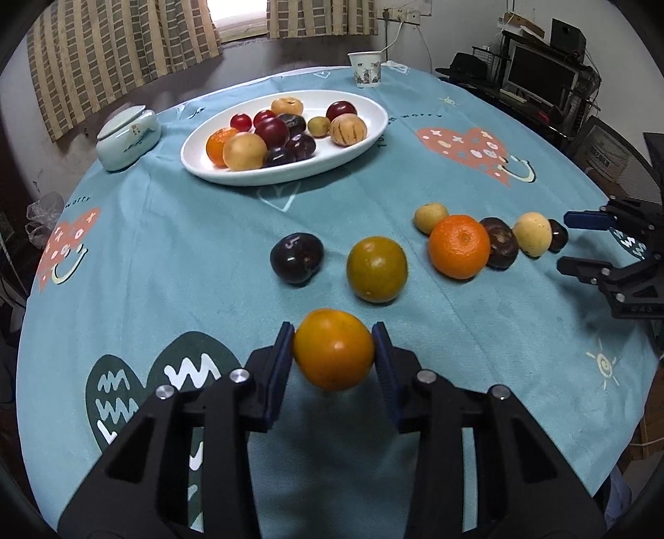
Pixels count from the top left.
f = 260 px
Operator: Edge to edge, how wide is the dark plum at pixel [296, 257] in millimeters?
Robot: 35 mm.
Operator: Let me check the distance from the white plate at pixel [328, 156] to the dark plum at pixel [296, 257]. (in millimeters)
Robot: 99 mm.
Operator: farther from camera: the dark plum at pixel [296, 257] or the white plate at pixel [328, 156]?
Robot: The white plate.
